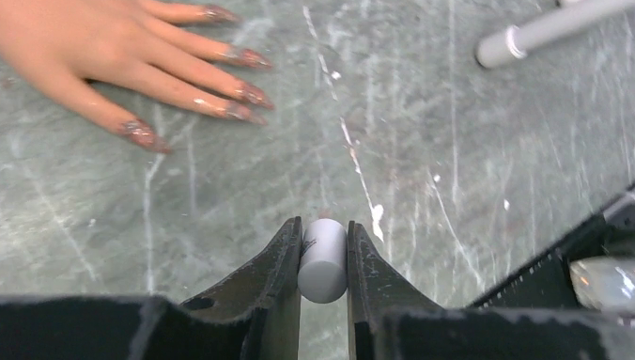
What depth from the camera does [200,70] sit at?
0.919 feet

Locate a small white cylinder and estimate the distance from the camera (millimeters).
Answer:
(322,260), 118 millimeters

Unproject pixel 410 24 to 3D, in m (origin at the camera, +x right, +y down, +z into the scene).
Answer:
(0.093, -0.154, 0.398)

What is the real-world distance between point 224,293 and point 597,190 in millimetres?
603

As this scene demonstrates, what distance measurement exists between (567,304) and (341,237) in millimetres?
468

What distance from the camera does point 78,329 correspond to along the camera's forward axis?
0.115ft

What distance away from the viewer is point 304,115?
338 millimetres

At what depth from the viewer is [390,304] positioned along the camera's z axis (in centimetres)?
7.6

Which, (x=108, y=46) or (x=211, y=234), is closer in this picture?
(x=108, y=46)

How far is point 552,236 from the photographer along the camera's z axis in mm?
475

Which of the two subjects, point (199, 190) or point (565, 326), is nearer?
point (565, 326)

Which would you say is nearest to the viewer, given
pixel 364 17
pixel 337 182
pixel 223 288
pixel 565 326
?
pixel 565 326

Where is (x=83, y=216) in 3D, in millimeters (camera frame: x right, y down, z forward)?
(-147, 23, 263)

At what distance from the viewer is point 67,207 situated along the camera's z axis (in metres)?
0.26

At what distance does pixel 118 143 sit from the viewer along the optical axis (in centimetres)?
27.5

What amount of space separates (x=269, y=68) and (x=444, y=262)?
24.7 centimetres

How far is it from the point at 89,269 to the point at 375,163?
23.2 cm

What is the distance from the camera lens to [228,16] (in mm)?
298
